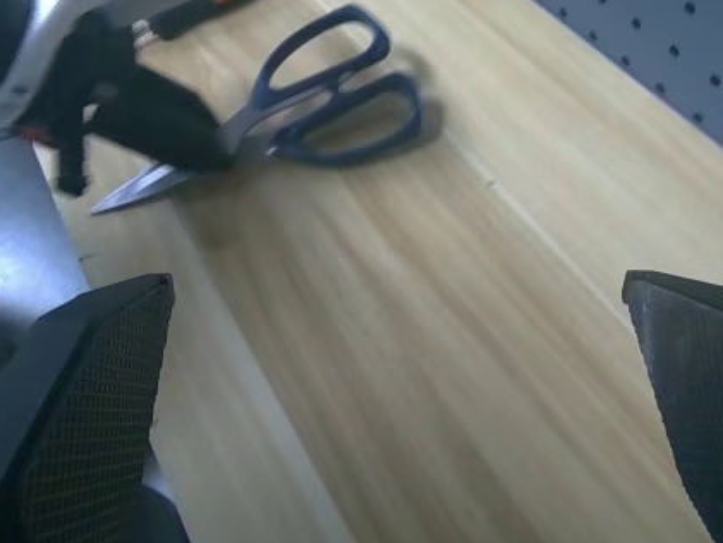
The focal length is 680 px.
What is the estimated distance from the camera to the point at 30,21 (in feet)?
0.817

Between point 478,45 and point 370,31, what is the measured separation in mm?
62

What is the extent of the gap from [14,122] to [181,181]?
9.6 cm

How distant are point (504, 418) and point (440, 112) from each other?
0.164 metres

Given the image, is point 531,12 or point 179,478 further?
point 531,12

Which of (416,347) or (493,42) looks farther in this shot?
(493,42)

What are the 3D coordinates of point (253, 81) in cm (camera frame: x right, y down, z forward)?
(-6.3, -11.0, 38.4)

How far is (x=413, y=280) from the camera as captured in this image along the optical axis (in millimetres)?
311

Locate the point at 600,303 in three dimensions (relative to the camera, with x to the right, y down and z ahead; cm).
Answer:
(10.3, 1.3, 29.8)

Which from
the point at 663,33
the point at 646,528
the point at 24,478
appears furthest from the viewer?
the point at 663,33

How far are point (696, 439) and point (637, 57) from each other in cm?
30.0

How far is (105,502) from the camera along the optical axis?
2.99 inches

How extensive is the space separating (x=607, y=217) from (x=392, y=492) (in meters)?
0.157

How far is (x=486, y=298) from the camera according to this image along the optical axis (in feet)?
0.999

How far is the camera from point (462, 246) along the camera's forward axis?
31.7 cm

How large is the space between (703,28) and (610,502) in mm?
206

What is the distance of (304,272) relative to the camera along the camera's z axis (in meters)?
0.319

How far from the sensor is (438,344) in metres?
0.297

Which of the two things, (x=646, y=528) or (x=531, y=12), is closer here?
(x=646, y=528)

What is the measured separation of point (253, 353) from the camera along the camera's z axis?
302mm

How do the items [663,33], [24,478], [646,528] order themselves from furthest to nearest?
[663,33]
[646,528]
[24,478]

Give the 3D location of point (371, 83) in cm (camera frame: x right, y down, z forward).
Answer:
(0.6, -10.3, 36.6)

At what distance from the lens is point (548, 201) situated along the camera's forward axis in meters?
0.324
